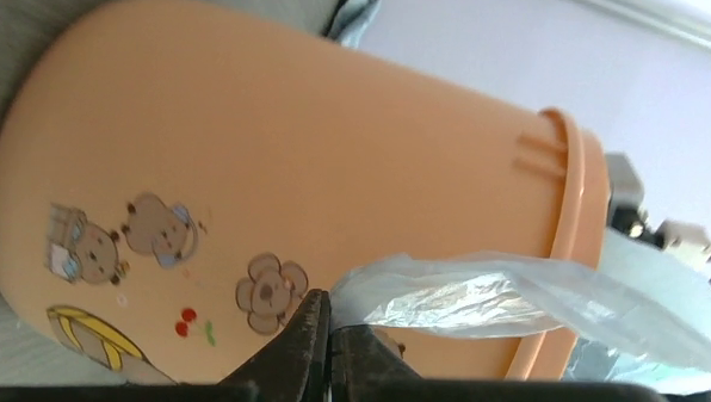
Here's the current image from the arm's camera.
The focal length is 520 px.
The camera sees the point at column 78, row 193 at a depth of 200 millimetres.
The segment joining the point at column 140, row 313 and the point at column 81, row 283 has a length of 28 millimetres.
The point at column 140, row 313 is at a depth of 204 millimetres.
The direct distance between the point at column 708, row 113 and the point at column 78, row 193 works out to 986 millimetres.
The z-distance from the camera to the point at column 708, row 113 is 884 millimetres.
Of the point at column 562, row 87 and the point at column 230, row 28, the one in front from the camera's view is the point at column 230, row 28.
The distance from the point at column 167, row 221 to the point at column 230, row 28 is 99 millimetres.
